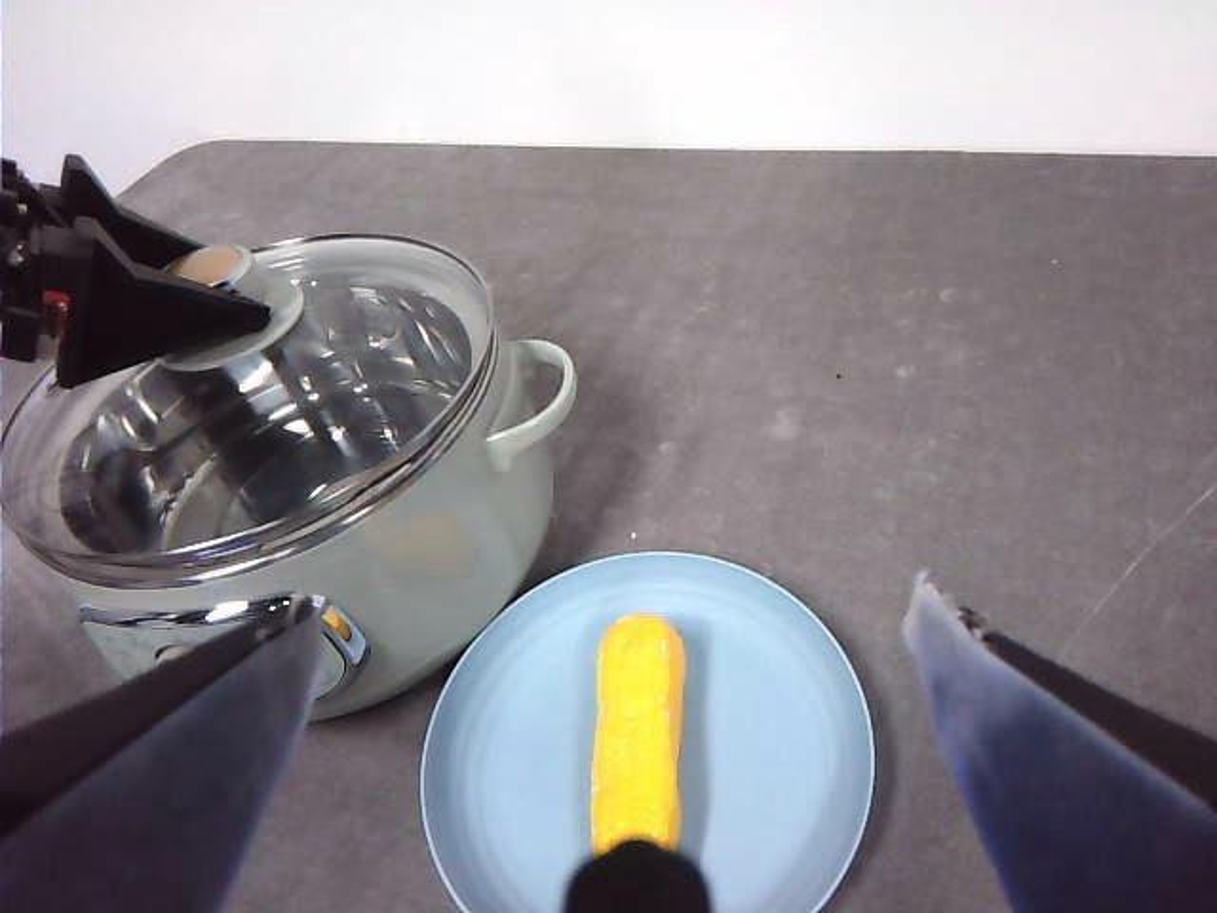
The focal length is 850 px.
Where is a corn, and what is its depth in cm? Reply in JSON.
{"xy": [639, 670], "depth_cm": 38.5}
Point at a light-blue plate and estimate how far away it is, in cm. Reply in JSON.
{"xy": [780, 746], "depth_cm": 38.8}
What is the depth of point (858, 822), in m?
0.34
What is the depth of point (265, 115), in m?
0.93
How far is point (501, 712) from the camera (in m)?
0.42
